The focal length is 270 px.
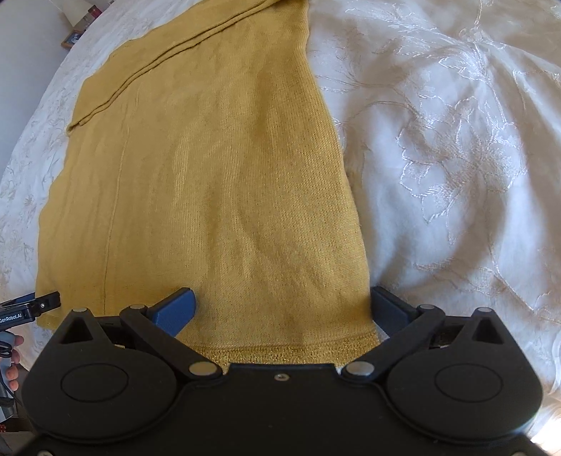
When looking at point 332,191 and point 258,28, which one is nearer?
point 332,191

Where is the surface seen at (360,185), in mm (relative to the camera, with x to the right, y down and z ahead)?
(37, -20, 119)

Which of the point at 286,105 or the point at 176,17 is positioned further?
the point at 176,17

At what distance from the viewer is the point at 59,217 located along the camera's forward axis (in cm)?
23.6

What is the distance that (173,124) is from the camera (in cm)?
18.7

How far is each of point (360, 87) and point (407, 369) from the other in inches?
5.63

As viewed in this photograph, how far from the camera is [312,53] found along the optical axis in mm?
157

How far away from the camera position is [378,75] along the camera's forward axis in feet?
0.43

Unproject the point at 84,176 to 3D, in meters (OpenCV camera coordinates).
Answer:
(-0.223, -0.059, 0.237)

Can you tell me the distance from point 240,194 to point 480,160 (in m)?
0.13

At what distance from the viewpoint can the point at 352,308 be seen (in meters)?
0.11

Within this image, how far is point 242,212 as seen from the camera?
13.8 cm

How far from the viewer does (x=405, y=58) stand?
0.12 meters

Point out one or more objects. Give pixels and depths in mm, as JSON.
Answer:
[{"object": "garment", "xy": [226, 173], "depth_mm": 151}]

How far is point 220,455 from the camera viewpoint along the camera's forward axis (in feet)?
0.10

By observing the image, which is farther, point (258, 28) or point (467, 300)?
point (258, 28)

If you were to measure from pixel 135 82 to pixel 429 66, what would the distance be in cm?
31.6

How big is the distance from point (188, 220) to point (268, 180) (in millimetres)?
55
